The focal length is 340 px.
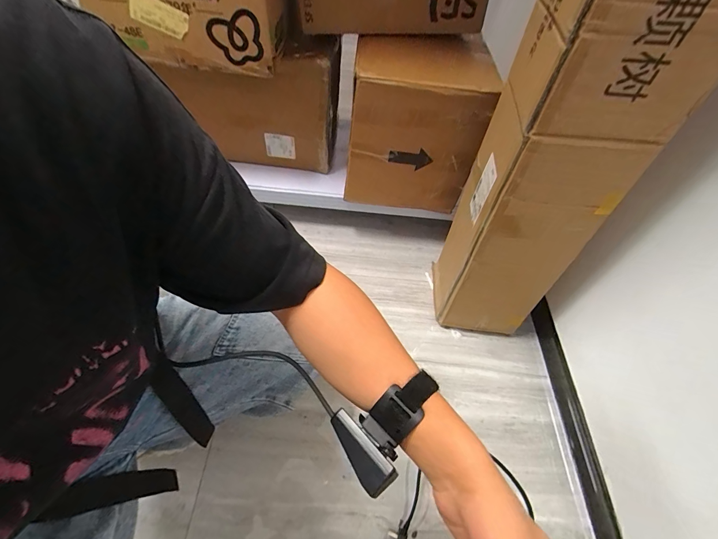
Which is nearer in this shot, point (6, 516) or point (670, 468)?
point (6, 516)

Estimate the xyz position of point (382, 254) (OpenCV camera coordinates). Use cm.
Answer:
(7.0, -4.7, 103.3)

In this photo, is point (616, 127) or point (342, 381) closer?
point (342, 381)

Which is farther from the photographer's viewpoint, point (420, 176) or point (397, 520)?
point (420, 176)

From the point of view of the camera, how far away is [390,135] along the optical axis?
2.528 feet

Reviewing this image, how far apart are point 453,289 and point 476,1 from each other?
61.5 centimetres

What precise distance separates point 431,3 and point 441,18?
38mm

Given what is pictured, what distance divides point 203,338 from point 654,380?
81.7cm

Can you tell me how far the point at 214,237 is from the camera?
261 mm

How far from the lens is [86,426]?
302 millimetres

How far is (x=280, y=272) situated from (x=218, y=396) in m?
0.295

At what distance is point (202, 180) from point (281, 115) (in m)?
0.725

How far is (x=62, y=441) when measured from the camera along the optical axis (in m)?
0.281

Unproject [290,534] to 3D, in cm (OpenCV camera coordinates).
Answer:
(-12.5, 48.8, 62.9)

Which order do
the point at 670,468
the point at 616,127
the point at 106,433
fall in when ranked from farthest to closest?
1. the point at 670,468
2. the point at 616,127
3. the point at 106,433

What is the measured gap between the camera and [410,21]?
76.5 centimetres

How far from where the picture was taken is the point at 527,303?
0.769m

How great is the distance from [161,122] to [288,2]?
69.1cm

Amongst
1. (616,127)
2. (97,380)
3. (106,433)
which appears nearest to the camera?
(97,380)

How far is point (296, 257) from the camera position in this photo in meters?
0.304

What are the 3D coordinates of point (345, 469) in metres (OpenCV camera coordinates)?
(-0.029, 0.416, 0.710)

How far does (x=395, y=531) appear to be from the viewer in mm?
637

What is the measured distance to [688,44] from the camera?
0.390 metres
